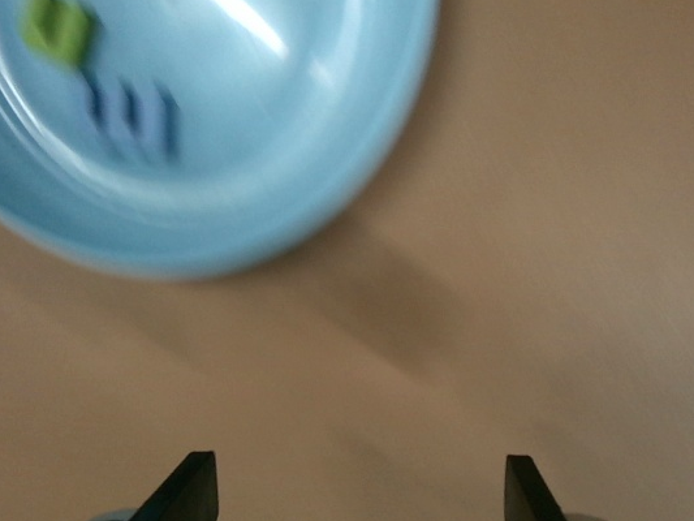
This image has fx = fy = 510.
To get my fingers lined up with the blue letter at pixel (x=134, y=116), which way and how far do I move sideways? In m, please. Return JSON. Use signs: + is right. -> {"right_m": -0.088}
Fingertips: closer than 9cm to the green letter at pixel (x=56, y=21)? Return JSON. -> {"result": false}
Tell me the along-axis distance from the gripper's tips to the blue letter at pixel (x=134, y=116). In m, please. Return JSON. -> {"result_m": 0.039}
